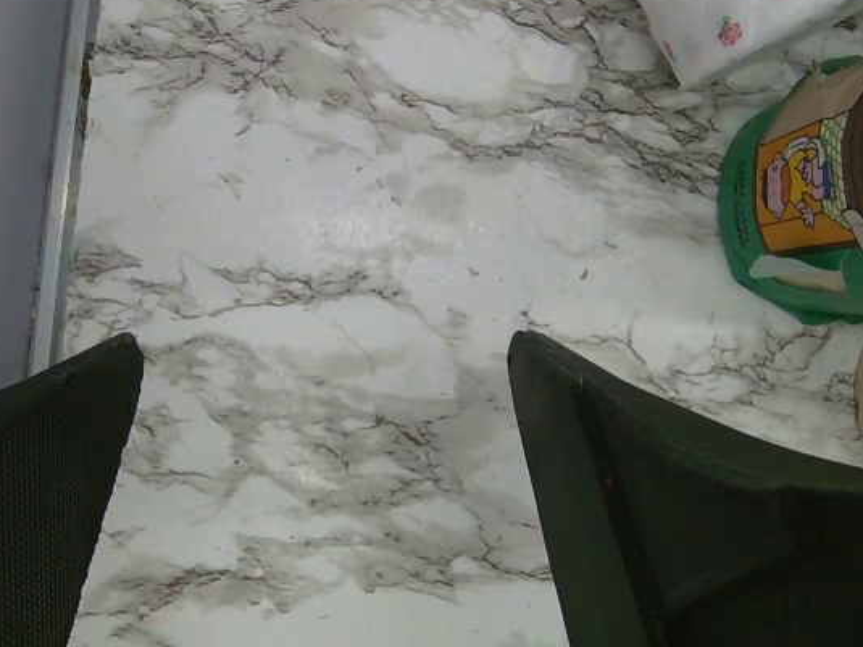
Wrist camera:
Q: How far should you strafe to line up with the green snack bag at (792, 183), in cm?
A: 18.0 centimetres to the right.
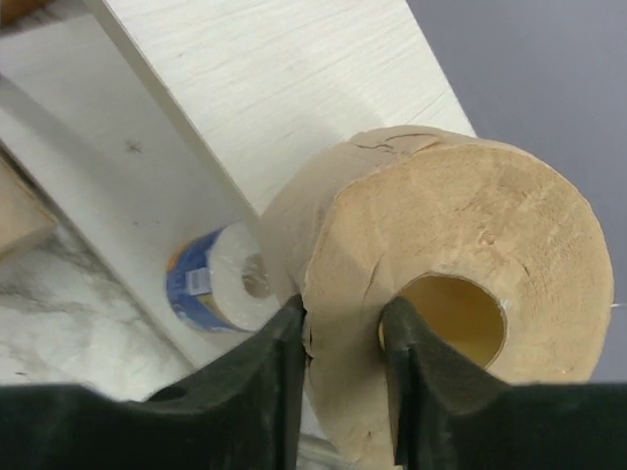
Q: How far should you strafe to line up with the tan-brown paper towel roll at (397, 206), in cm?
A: 1.5 centimetres to the right.
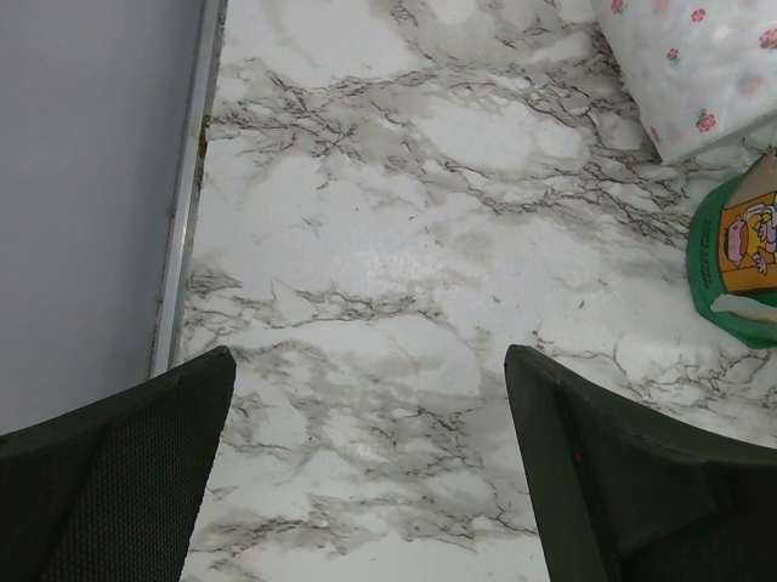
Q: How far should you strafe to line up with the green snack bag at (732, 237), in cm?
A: 19.2 centimetres to the right.
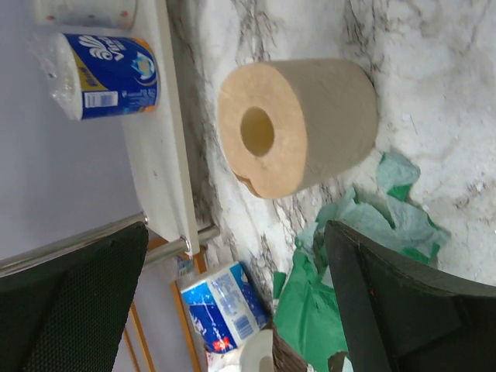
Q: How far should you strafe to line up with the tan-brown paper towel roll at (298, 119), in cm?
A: 4.2 centimetres to the right.
